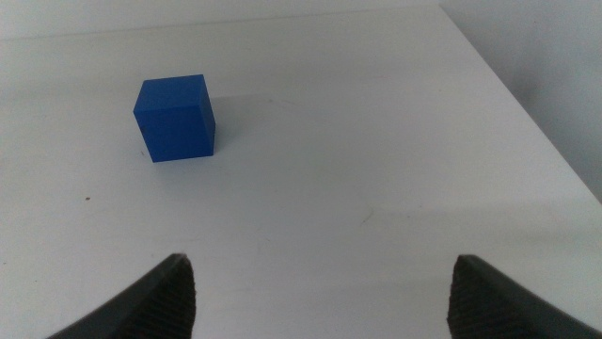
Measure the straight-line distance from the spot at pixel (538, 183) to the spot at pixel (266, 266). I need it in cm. 21.2 cm
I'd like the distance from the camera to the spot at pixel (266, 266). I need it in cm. 27.9 cm
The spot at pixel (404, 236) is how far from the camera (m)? 0.290 m
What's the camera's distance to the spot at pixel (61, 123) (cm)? 42.3 cm
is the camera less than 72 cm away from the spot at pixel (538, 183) yep
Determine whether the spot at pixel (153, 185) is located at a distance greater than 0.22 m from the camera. yep
